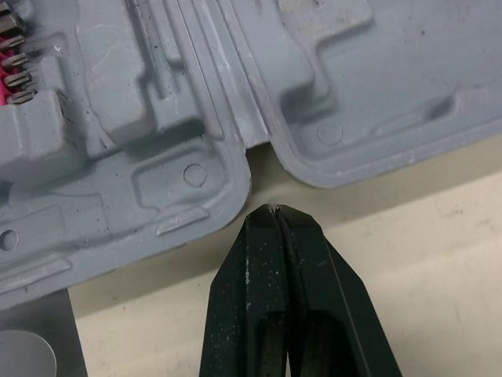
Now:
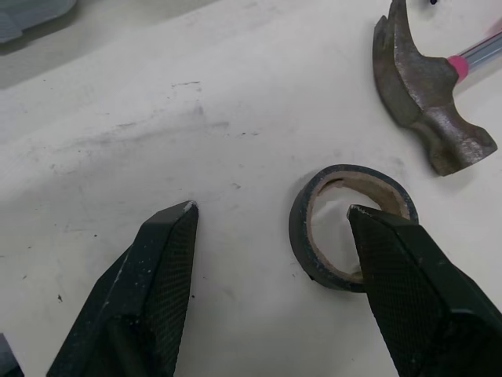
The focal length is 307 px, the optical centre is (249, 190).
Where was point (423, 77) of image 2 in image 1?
out of view
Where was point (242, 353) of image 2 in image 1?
out of view
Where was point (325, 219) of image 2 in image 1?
out of view
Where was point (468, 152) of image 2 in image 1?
out of view
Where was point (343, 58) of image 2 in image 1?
out of view
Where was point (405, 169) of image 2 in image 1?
out of view
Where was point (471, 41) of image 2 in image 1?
out of view
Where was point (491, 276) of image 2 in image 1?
out of view
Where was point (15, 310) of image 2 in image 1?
out of view
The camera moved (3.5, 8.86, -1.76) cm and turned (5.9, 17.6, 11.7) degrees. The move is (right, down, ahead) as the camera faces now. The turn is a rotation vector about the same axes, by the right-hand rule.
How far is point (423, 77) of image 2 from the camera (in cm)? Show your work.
In image 1: out of view, so can't triangulate
Depth ≈ 11.8 cm
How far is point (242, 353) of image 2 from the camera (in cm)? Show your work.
In image 1: out of view, so can't triangulate
Depth ≈ 9.7 cm
